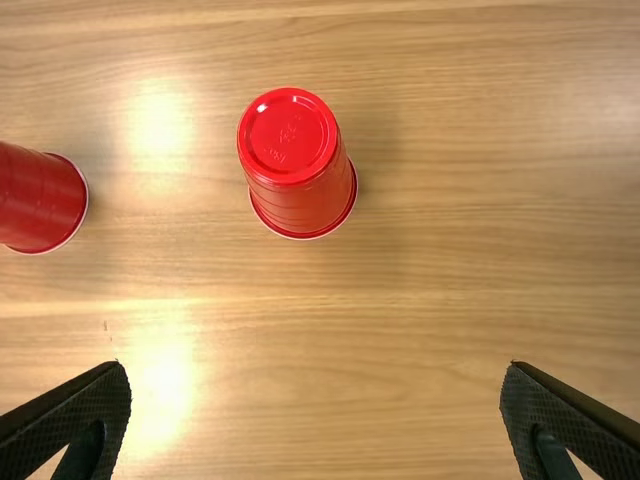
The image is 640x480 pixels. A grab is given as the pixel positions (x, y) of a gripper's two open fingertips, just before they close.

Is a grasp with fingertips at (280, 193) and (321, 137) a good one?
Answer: No

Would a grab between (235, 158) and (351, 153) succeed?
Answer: Yes

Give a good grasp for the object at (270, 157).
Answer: [[235, 187], [356, 148]]

